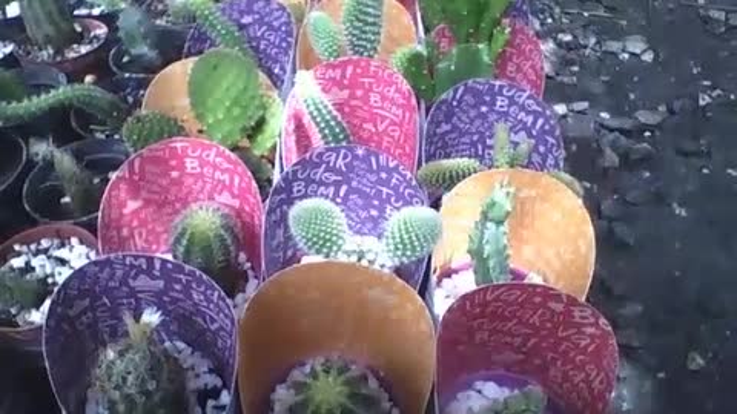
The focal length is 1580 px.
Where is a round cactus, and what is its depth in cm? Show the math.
Pixel: (226, 95)
Edges: (218, 49), (234, 146)
Span in the image = √((234 - 218)² + (146 - 49)²) = 98 px
True span ≈ 5.0 cm
Distance from the camera = focal length × true span / span in the image = 1580 × 5.0 / 98 = 80.6 cm
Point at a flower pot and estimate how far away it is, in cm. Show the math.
Pixel: (347, 193)
Edges: (264, 216), (418, 184)
Span in the image = √((418 - 264)² + (216 - 184)²) = 157 px
True span ≈ 7.3 cm
Distance from the camera = focal length × true span / span in the image = 1580 × 7.3 / 157 = 73.5 cm
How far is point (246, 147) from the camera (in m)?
0.83
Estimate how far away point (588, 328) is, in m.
0.70
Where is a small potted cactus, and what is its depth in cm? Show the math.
Pixel: (188, 212)
Edges: (118, 172), (260, 255)
Span in the image = √((260 - 118)² + (255 - 172)²) = 164 px
True span ≈ 7.9 cm
Distance from the camera = focal length × true span / span in the image = 1580 × 7.9 / 164 = 76.1 cm
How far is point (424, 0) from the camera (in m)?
0.91
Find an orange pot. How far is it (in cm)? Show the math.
Pixel: (530, 227)
Edges: (442, 201), (594, 250)
Span in the image = √((594 - 442)² + (250 - 201)²) = 160 px
True span ≈ 7.7 cm
Distance from the camera = focal length × true span / span in the image = 1580 × 7.7 / 160 = 76.0 cm
